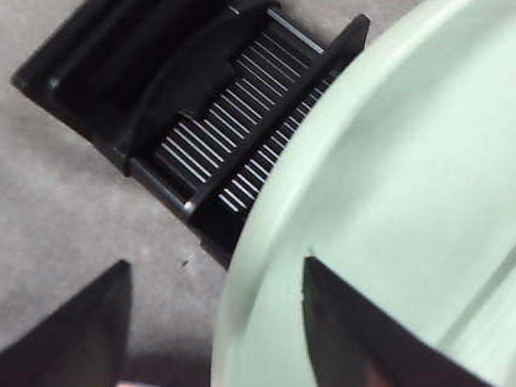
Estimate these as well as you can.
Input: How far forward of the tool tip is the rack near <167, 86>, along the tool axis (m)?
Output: roughly 0.155 m
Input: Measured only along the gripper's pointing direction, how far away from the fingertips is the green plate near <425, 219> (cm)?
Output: roughly 5.3 cm
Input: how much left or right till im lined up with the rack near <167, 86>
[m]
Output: left 0.023 m
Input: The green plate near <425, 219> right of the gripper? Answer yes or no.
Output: yes
